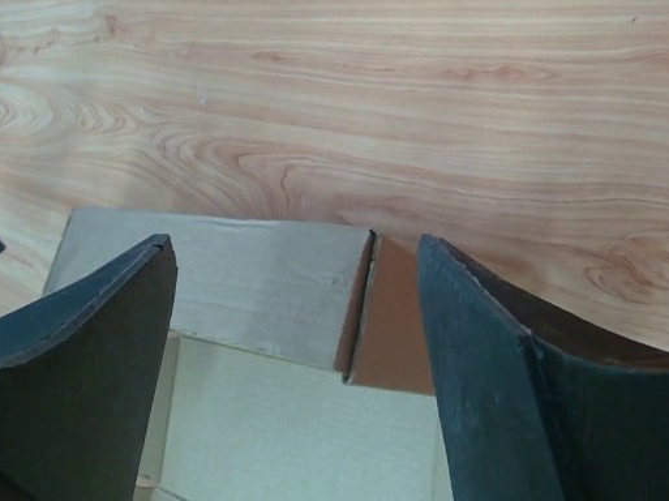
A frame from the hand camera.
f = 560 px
Q1. How far sideways must you move the gripper to be aligned with the box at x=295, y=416, in meters? Return JSON. Count right as positive.
A1. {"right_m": 0.006}

Q2. Determine the axial distance between the fingertips and the box. Measure in meters. Return JSON.
A2. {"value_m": 0.013}

